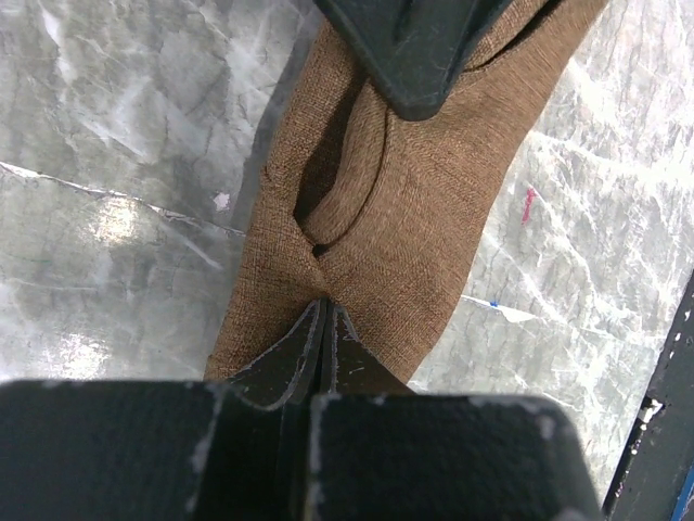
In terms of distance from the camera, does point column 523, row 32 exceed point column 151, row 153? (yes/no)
Yes

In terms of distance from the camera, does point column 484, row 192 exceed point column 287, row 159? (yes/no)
Yes

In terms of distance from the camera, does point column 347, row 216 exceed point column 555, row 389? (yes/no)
No

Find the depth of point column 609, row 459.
9.6 inches

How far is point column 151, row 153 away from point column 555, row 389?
8.4 inches

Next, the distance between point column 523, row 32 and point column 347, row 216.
3.7 inches

